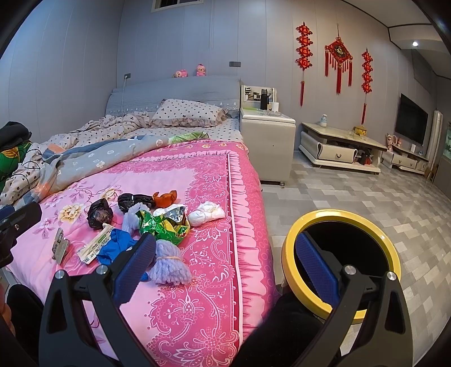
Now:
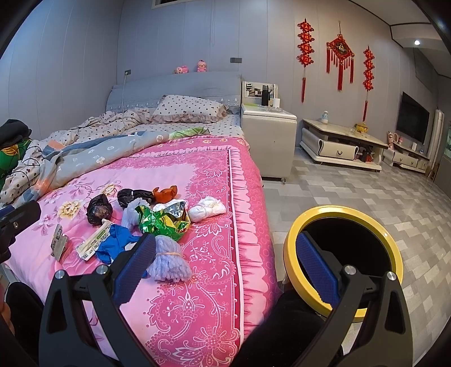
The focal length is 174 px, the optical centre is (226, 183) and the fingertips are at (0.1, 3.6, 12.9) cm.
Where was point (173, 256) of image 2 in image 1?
[173, 260]
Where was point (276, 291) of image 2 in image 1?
[275, 294]
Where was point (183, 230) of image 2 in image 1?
[182, 234]
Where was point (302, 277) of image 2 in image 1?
[300, 280]
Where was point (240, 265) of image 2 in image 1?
[238, 268]
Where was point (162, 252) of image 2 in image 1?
[162, 256]
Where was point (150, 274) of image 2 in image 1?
[151, 278]
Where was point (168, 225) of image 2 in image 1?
[168, 230]
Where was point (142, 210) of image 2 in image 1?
[143, 215]
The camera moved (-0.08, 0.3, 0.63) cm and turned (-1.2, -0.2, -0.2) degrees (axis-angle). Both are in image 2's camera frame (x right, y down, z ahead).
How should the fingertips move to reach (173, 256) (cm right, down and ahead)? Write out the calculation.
In image 1: (173, 260)
Lens distortion: too large to triangulate
Depth: about 22.1 cm
Right of the camera: about -7.5 cm
Down from the camera: about 10.3 cm
Offset = (right, down, depth) - fingertips = (-7.5, 10.3, 22.1) - (0.1, 3.6, 12.9) = (-7.6, 6.7, 9.2) cm
If I closed now, would that point be between the fingertips? no
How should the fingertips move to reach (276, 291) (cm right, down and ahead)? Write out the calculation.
In image 1: (275, 294)
Lens distortion: too large to triangulate
Depth: about 23.4 cm
Right of the camera: about 8.2 cm
Down from the camera: about 17.6 cm
Offset = (right, down, depth) - fingertips = (8.2, 17.6, 23.4) - (0.1, 3.6, 12.9) = (8.1, 14.0, 10.5) cm
If I closed now, would that point be between the fingertips? no
